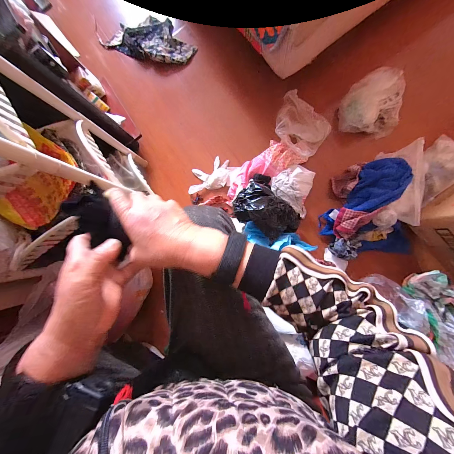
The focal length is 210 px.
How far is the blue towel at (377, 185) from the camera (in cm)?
62.6
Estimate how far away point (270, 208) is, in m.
0.575
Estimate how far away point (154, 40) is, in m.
0.800
